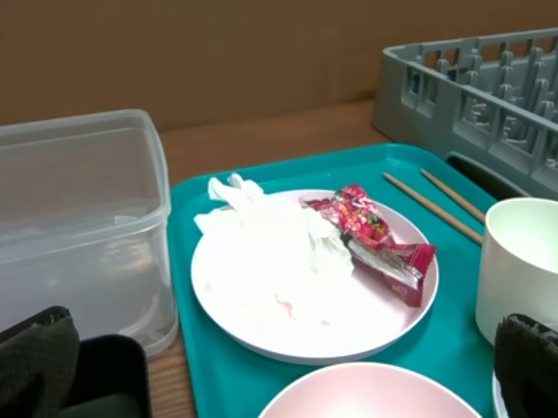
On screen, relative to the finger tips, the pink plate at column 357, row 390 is lower.
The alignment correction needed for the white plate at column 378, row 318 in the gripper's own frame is 6.4 centimeters right and 15.3 centimeters down.
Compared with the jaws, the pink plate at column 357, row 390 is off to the right.
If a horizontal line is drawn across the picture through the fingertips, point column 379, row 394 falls below it.
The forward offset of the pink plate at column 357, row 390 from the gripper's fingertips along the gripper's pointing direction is 8.7 centimeters.
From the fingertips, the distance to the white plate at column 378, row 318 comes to 23.2 centimeters.
